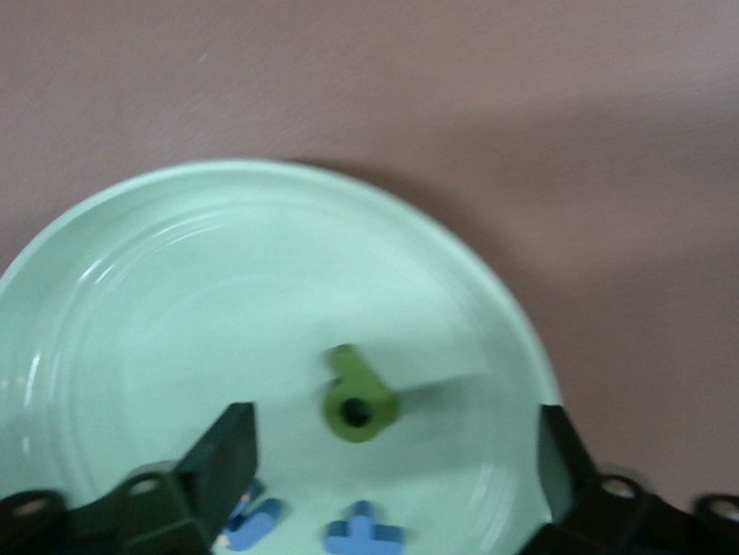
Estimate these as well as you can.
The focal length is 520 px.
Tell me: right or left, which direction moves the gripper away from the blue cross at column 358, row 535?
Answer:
Right.
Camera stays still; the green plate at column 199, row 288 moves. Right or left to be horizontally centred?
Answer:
Right.
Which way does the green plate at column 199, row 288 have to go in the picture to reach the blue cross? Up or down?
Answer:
Down.
